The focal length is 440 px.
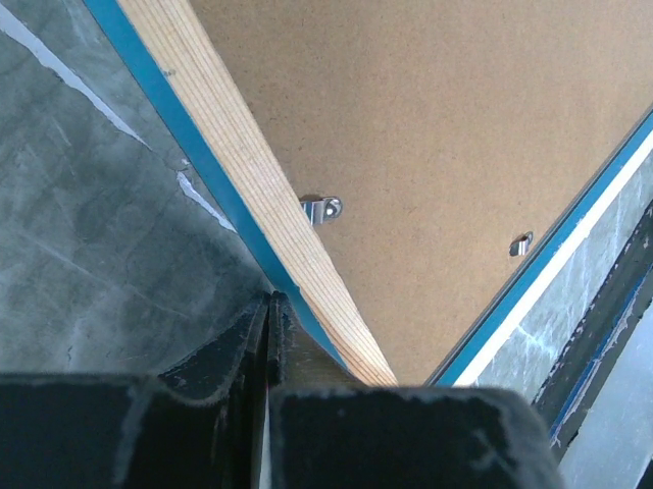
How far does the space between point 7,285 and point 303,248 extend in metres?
0.077

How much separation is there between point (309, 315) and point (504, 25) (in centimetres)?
13.9

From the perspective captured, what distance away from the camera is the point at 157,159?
11.6 centimetres

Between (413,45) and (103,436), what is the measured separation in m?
0.154

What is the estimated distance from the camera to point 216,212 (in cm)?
13.1

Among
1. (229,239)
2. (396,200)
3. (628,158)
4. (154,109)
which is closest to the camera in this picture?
(154,109)

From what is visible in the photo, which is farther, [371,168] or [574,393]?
[574,393]

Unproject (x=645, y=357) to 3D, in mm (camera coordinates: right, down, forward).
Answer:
(348, 124, 510)

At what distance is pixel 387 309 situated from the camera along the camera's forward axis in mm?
181

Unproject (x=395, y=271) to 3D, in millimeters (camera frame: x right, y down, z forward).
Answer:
(27, 11, 178)

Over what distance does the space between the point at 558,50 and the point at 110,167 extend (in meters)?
0.205

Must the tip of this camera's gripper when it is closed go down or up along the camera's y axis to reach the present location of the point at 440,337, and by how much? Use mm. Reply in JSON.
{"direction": "down", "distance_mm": 25}

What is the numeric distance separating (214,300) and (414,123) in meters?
0.094

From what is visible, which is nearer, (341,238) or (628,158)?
(341,238)

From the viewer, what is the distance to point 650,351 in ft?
1.694

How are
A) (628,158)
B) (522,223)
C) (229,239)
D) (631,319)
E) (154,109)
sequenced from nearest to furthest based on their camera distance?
(154,109), (229,239), (522,223), (628,158), (631,319)

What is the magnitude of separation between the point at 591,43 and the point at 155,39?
0.225 metres

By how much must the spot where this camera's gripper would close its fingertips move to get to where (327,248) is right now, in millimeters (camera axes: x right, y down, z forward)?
(19, -17, 3)

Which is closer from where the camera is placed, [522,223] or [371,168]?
[371,168]

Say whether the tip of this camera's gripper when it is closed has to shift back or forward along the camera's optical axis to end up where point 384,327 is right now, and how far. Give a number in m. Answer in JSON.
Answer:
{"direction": "forward", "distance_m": 0.034}

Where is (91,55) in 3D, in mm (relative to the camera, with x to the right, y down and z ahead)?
(-56, -45, 99)

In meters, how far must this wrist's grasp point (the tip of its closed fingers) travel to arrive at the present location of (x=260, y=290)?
0.005

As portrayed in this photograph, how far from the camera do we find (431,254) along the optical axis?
0.190 meters

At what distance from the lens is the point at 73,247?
0.352 ft

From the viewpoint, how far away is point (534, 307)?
11.65 inches

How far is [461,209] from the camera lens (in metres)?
0.196

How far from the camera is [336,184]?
0.147 meters
